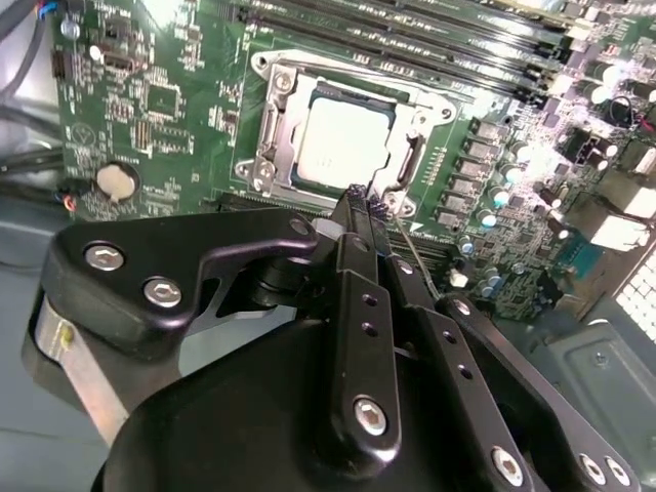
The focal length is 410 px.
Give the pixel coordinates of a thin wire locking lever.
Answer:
(415,252)

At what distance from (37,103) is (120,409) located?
0.223 m

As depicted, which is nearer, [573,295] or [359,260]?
[359,260]

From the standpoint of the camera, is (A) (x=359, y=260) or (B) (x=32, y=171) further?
(B) (x=32, y=171)

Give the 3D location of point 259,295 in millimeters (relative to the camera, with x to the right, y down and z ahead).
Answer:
(-18, 14, 108)

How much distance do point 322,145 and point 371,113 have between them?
2.9cm

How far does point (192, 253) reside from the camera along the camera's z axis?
0.082 m

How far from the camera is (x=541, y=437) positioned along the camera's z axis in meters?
0.085

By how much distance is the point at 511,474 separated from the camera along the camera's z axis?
2.49 inches

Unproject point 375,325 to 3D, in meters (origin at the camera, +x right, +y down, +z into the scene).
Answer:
(0.010, 0.017, 0.084)

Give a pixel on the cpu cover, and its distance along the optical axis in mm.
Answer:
(276, 108), 197 mm

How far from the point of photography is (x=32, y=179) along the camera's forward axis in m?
0.241

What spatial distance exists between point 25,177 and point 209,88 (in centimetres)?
13.4

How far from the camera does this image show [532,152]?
0.677 ft

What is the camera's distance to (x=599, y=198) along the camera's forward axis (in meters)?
0.219

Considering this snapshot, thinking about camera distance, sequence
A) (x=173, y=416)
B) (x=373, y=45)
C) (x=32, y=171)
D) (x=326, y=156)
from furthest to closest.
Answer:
(x=32, y=171)
(x=326, y=156)
(x=373, y=45)
(x=173, y=416)

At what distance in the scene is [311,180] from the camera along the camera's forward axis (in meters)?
0.218

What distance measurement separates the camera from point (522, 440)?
9.0 cm
